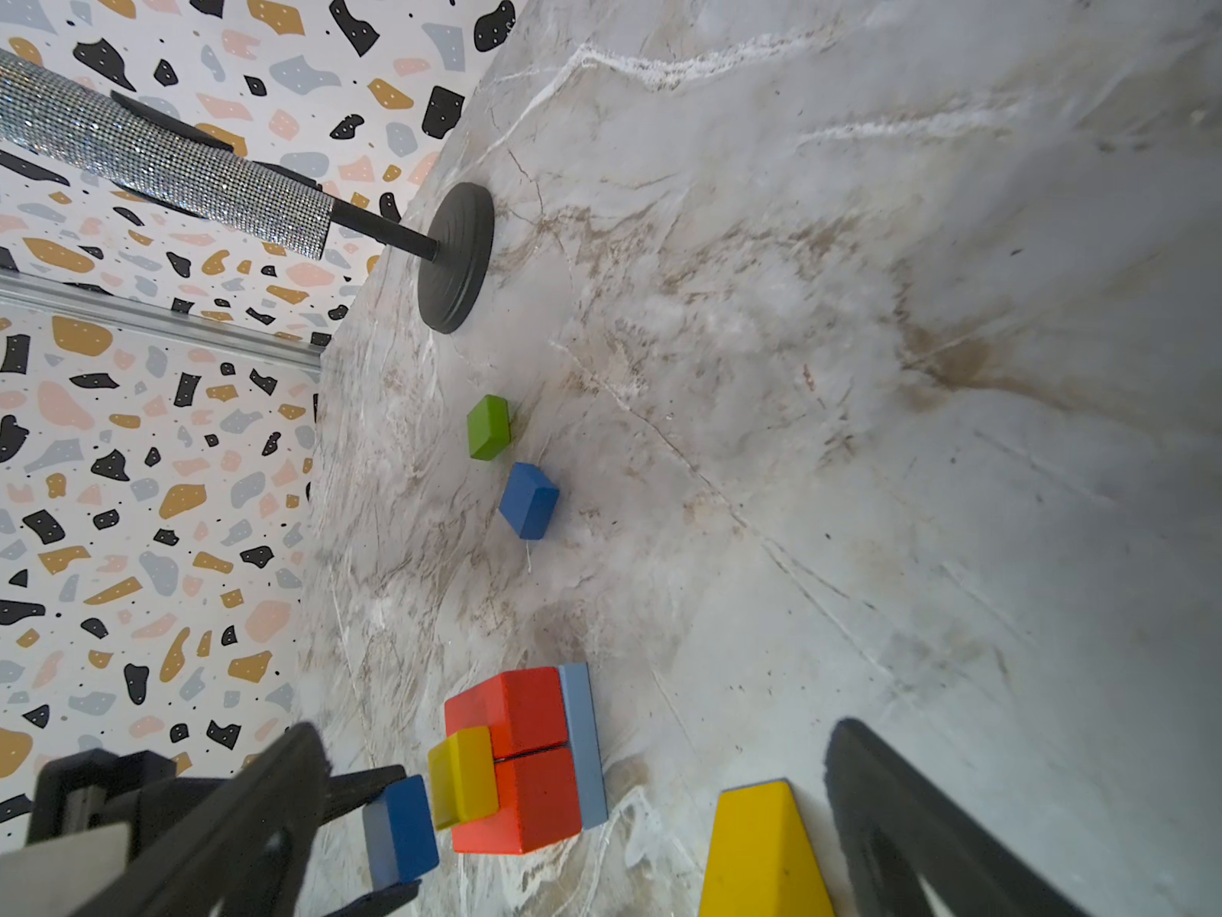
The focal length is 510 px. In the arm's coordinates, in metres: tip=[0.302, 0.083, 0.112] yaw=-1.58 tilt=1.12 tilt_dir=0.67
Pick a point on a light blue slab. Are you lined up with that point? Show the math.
Light blue slab: at (581, 742)
Where the gripper would land, going straight down: (836, 700)
Error right in the picture ~ -0.112 m
Error up in the picture ~ -0.024 m
Picture right, in the arm's axes = (cos(yaw), sin(yaw)) = (cos(-1.58), sin(-1.58)) = (-0.009, -1.000)
Picture up, in the arm's axes = (-sin(yaw), cos(yaw)) = (1.000, -0.009)
Move = error right * picture right + error up * picture up = -0.112 * (-0.009, -1.000) + (-0.024) * (1.000, -0.009) = (-0.023, 0.112) m
Target = tip + move = (0.302, 0.083) + (-0.023, 0.112) = (0.279, 0.195) m
Distance to move = sqrt((-0.023)**2 + 0.112**2) = 0.114 m
Lined up (within 0.02 m)? 0.114 >= 0.02, so no
